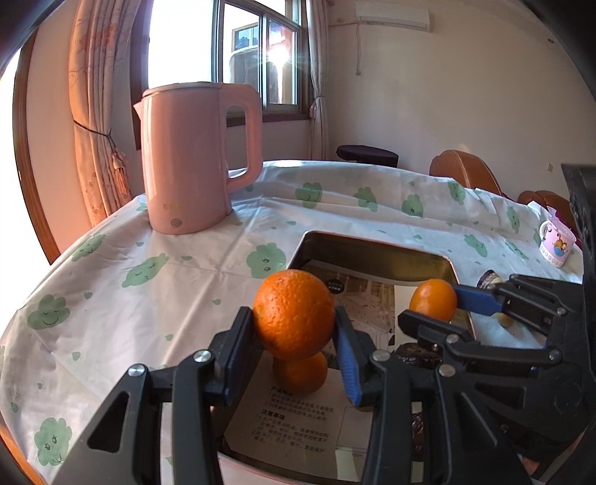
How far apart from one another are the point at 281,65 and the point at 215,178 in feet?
6.56

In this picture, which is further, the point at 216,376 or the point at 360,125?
the point at 360,125

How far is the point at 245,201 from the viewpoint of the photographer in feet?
1.24

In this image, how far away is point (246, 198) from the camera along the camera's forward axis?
386 mm

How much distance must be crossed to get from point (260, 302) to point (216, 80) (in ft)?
4.86

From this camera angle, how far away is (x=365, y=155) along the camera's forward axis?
1.80 metres

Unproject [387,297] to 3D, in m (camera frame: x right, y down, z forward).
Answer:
(0.094, 0.040, 0.206)

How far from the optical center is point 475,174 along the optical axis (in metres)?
0.98

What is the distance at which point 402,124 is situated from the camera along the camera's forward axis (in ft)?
6.22

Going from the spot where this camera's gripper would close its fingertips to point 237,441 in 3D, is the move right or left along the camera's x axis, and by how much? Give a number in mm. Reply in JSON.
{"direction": "left", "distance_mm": 32}

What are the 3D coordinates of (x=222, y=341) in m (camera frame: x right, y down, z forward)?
(-0.029, 0.036, 0.087)

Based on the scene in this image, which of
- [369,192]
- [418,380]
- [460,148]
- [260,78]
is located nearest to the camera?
[418,380]

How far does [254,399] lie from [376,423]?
0.338 feet

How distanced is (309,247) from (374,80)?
253.4 cm

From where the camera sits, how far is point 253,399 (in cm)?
12.8

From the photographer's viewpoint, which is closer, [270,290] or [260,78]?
[270,290]

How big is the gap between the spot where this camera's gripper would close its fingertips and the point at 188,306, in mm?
114

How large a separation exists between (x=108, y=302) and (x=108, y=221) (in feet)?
0.59

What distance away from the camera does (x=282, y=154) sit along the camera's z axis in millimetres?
1817

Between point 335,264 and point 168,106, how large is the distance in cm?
28.3

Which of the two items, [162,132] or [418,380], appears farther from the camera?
[162,132]

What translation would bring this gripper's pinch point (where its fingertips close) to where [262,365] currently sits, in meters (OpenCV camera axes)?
(-0.021, 0.044, 0.020)

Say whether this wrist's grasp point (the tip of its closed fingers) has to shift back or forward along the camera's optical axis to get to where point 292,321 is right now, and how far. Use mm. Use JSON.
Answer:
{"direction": "back", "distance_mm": 36}

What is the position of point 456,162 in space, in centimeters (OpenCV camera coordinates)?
(110.0, -61.5, 112.6)

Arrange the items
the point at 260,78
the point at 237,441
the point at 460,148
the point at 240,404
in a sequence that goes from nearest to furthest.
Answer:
the point at 237,441 < the point at 240,404 < the point at 260,78 < the point at 460,148

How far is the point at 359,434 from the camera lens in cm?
10.6

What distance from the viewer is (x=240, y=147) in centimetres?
134.5
